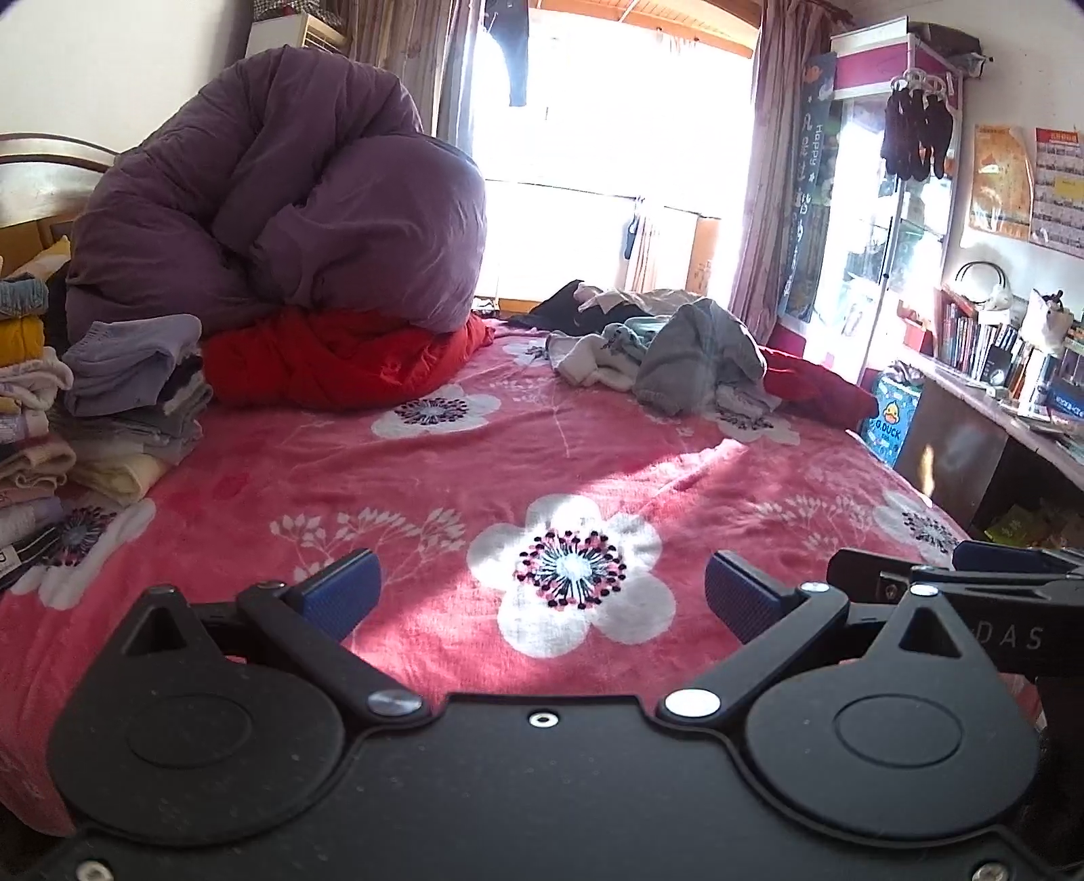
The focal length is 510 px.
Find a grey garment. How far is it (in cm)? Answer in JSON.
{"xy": [702, 350], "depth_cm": 97.3}
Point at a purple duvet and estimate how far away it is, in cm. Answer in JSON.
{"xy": [299, 185], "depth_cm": 71.8}
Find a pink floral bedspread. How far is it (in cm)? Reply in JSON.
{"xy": [543, 524], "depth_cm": 56.3}
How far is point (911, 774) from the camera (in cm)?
3.6
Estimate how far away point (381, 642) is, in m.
0.381
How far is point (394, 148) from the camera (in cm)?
71.3
